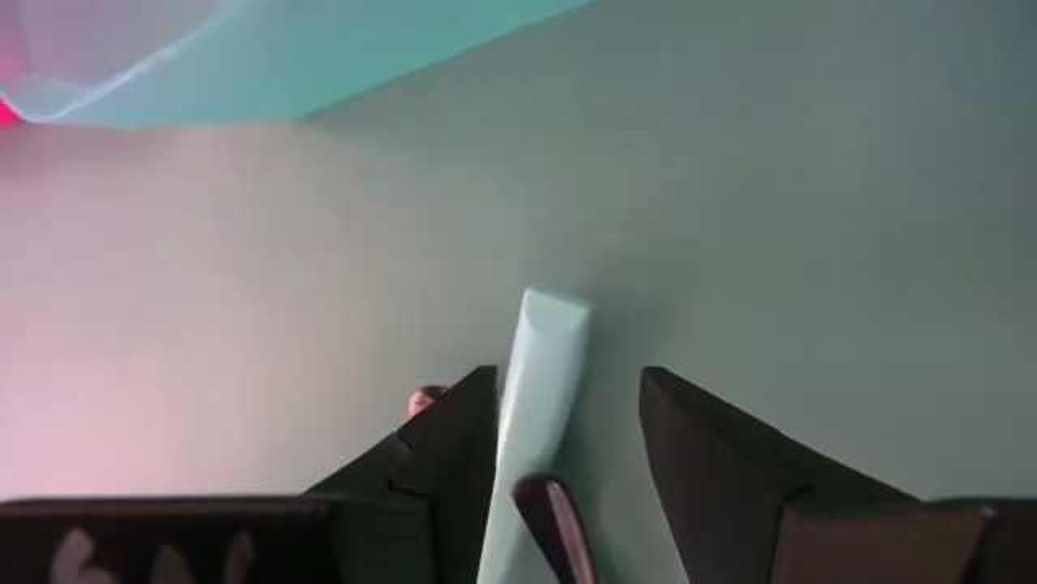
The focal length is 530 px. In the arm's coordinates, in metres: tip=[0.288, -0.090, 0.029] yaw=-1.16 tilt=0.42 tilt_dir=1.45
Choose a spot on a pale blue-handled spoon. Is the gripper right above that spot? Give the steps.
Pale blue-handled spoon: at (540, 390)
Going straight down, the gripper lands at: (610, 346)
Offset right in the image ≈ -0.017 m
Offset up in the image ≈ -0.012 m
Image right, in the arm's axes = (cos(yaw), sin(yaw)) = (cos(-1.16), sin(-1.16)) = (0.399, -0.917)
Image up, in the arm's axes = (-sin(yaw), cos(yaw)) = (0.917, 0.399)
Move = offset right * image right + offset up * image up = -0.017 * (0.399, -0.917) + (-0.012) * (0.917, 0.399) = (-0.018, 0.011) m
Target = tip + move = (0.288, -0.090) + (-0.018, 0.011) = (0.270, -0.079) m
Distance to move = sqrt((-0.018)^2 + 0.011^2) = 0.021 m
Lined up (within 0.02 m)? 0.021 >= 0.02, so no
